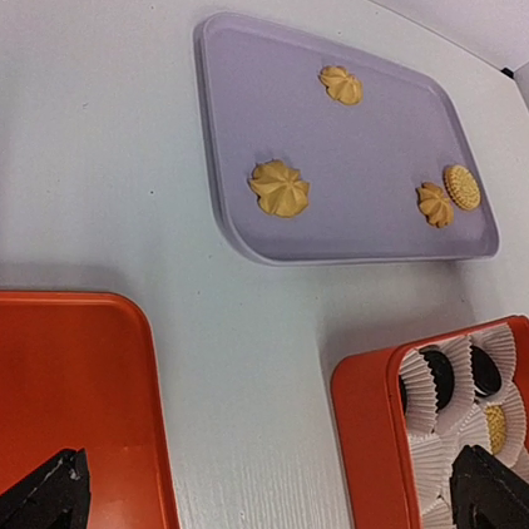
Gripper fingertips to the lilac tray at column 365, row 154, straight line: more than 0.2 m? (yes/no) Yes.
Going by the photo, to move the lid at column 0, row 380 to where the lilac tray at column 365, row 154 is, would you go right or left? Right.
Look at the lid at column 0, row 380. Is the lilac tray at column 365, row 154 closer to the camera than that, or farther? Farther.
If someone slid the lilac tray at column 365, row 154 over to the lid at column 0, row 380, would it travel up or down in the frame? Down.
